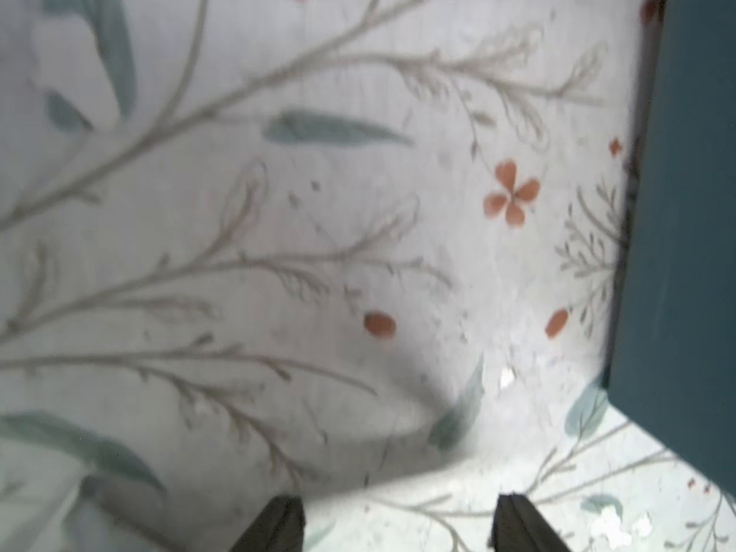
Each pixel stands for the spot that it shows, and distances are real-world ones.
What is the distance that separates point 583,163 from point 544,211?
0.046 ft

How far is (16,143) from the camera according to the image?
7.1 centimetres

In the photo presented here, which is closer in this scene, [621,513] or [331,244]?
[331,244]

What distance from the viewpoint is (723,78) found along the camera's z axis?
68 mm

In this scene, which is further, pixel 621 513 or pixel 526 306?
pixel 621 513

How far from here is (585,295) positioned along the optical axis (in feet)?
0.320

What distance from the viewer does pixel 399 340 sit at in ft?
0.298

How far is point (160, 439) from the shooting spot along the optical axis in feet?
0.279

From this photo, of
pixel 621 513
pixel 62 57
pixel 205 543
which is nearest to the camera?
pixel 62 57

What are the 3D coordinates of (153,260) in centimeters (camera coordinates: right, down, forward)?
(-3.9, -0.2, 7.8)

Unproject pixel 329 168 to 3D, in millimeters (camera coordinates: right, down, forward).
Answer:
(-7, -20, 81)

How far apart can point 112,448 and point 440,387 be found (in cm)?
7.0

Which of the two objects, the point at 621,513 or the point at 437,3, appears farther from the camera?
the point at 621,513

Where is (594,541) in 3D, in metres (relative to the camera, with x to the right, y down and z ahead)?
(0.074, 0.082, 0.118)

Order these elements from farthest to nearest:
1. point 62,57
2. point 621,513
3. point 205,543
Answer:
point 621,513 → point 205,543 → point 62,57

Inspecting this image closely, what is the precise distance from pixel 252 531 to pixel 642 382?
0.096 metres

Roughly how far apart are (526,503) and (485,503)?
1.06 inches

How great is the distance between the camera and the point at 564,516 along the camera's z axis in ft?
0.369

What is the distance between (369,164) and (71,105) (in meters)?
0.050

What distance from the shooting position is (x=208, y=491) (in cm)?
8.9

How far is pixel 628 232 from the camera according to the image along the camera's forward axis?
3.79 inches

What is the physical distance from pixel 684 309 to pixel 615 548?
3.60 inches

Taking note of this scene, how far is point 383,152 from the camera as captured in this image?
0.082 m
